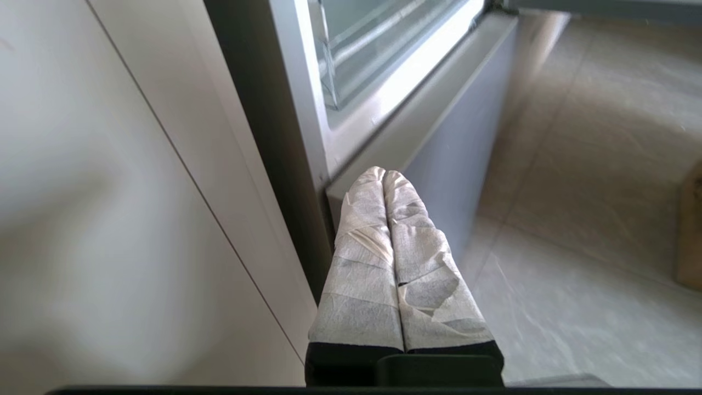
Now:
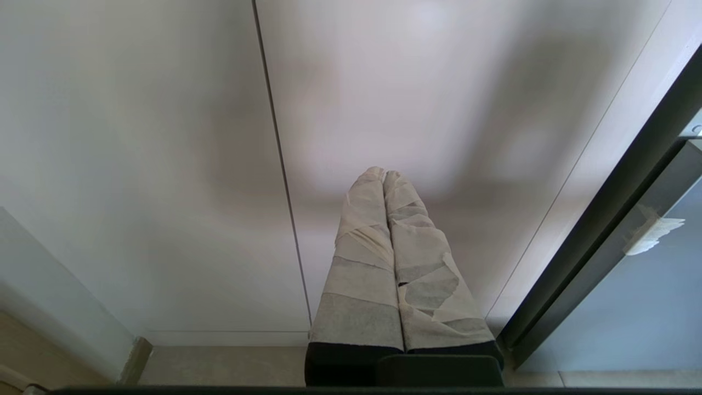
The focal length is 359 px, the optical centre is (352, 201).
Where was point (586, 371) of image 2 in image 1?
[522, 327]
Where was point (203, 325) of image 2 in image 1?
out of view
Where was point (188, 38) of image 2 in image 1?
out of view
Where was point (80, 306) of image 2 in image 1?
out of view
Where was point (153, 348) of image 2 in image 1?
out of view
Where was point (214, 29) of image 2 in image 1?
out of view
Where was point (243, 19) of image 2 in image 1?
out of view
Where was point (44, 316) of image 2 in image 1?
out of view
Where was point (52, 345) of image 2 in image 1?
out of view
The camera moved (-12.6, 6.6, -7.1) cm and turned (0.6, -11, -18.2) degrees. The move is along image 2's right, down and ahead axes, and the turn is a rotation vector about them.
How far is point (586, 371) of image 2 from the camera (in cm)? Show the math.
Same point in image 1: (522, 327)
Lens distortion: small
Corrected for the turn = (522, 327) rotated by (-0.6, 11, 18.2) degrees = (559, 409)
Shift in y = 409 - 371 = 38 px
Pixels from centre = 409 - 201 = 208 px
Depth = (focal length * move down - pixels from centre * move ahead) / shift = (359 * 6.6 - 208 * (-7.1)) / 38 = (2369.4 - (-1476.8)) / 38 = 3846.2 / 38 = 101.2 cm
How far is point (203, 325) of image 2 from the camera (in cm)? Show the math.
Same point in image 1: out of view, so can't triangulate
Estimated depth ~ 95.2 cm
